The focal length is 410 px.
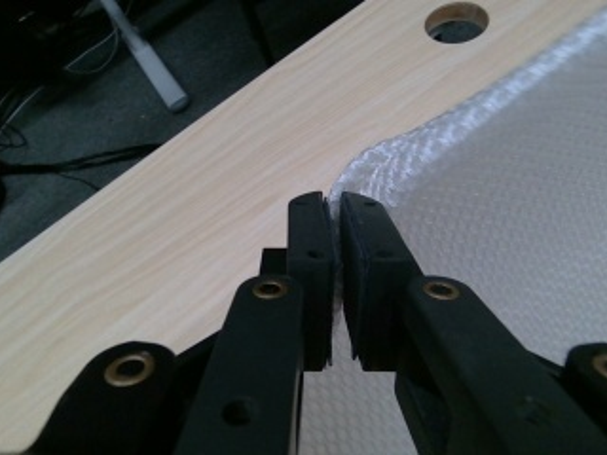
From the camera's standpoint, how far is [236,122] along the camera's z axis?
1.112 ft

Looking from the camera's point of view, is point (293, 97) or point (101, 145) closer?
point (293, 97)

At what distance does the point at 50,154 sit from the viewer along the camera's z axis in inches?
51.94

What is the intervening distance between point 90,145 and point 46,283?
44.54 inches

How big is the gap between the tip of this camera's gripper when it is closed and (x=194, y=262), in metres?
0.199

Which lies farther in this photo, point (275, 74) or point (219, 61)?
point (219, 61)

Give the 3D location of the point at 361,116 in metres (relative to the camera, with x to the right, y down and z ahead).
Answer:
(0.044, -0.084, 0.311)

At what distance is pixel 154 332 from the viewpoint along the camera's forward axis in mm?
274

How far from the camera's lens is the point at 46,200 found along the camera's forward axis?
125.9 cm

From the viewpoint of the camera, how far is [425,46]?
1.071 feet

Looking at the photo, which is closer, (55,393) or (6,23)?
(55,393)

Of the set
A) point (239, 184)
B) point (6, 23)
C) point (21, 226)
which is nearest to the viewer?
point (239, 184)

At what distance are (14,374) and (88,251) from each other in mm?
97

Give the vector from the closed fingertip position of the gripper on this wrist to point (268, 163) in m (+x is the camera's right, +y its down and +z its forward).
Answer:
(-0.036, -0.050, 0.200)

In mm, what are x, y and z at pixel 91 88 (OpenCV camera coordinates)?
(-728, -480, 1411)

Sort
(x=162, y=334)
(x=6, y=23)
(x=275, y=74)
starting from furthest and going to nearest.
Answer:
(x=6, y=23) → (x=275, y=74) → (x=162, y=334)

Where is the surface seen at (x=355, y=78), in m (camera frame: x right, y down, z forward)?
(0.042, -0.119, 0.329)

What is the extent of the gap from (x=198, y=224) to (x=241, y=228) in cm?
3.6

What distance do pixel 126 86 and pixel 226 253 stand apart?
130.8 centimetres

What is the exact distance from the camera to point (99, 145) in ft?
4.218

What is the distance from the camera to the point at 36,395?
0.274 meters

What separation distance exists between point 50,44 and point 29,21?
98mm

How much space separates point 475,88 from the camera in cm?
29.8

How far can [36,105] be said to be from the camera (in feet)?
4.725

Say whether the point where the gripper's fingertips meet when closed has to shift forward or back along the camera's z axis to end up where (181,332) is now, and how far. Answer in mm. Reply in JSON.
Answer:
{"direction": "forward", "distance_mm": 158}

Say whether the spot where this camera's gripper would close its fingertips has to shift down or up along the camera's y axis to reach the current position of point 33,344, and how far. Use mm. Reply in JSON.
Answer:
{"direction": "down", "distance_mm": 82}

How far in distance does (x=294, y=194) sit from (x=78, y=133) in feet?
4.240
